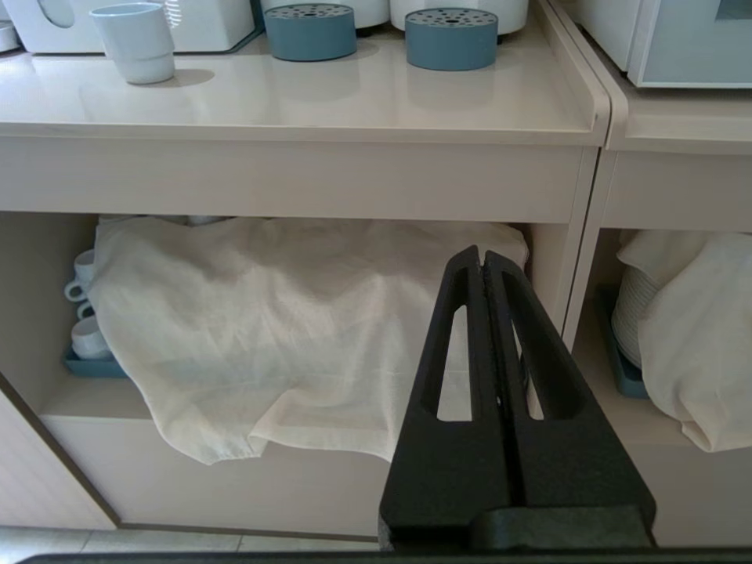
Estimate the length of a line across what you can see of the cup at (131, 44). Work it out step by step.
True size ≈ 7.3 cm
Opposite edges: (105, 52), (170, 33)
Apparent size = √((170 − 105)² + (52 − 33)²) = 68 px
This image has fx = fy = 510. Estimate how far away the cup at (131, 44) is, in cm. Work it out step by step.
Depth = focal length × true size / apparent size = 510 × 7.3 / 68 = 54.8 cm
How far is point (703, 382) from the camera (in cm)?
78.6
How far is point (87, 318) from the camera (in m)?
0.878
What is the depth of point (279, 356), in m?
0.815
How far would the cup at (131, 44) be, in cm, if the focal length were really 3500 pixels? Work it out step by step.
Depth = focal length × true size / apparent size = 3500 × 7.3 / 68 = 375.7 cm
